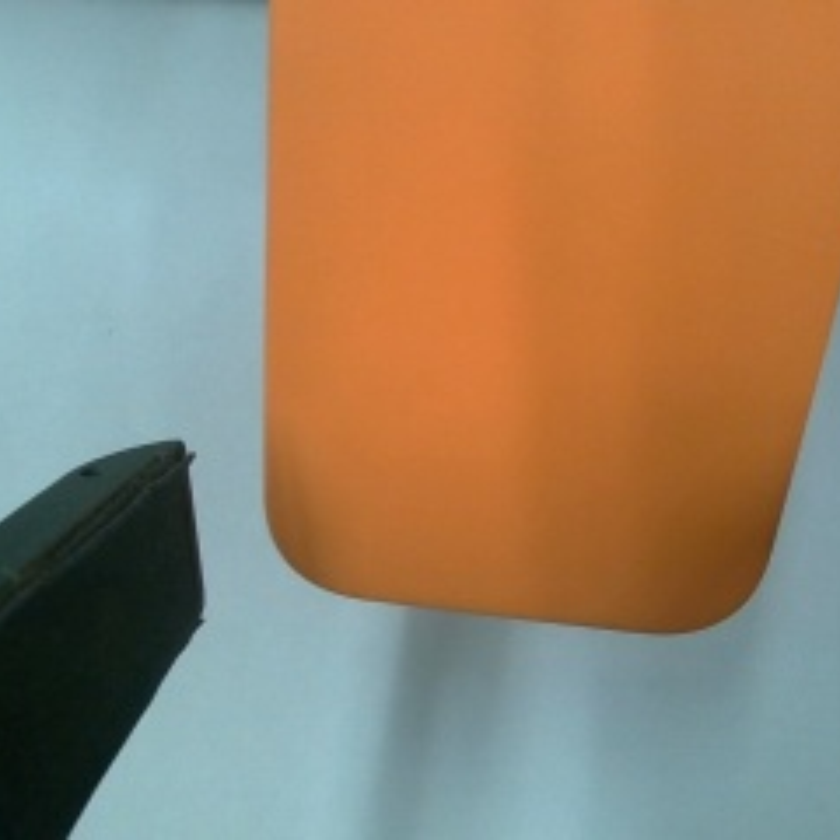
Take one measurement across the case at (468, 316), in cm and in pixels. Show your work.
Actual size ≈ 7.0 cm
Endpoints: (267, 316), (831, 316)
Size in the image = 831 - 267 = 564 px
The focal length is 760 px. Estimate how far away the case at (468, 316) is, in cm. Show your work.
Distance from the camera = focal length · actual size / size in the image = 760 · 7.0 / 564 = 9.4 cm
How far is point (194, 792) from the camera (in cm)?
15.6
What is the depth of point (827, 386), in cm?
19.0
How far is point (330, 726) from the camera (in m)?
0.16
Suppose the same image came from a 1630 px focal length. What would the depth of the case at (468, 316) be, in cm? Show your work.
Distance from the camera = focal length · actual size / size in the image = 1630 · 7.0 / 564 = 20.2 cm
